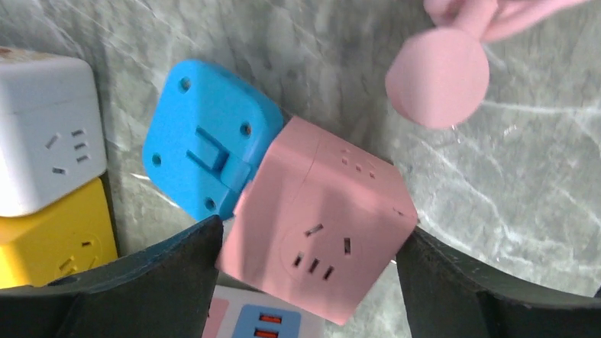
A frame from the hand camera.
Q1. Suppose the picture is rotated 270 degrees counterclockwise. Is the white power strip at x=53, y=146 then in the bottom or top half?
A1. Top.

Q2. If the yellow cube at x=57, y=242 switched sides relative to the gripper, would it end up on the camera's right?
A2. Yes.

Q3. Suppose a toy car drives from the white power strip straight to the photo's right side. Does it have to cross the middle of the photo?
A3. Yes.

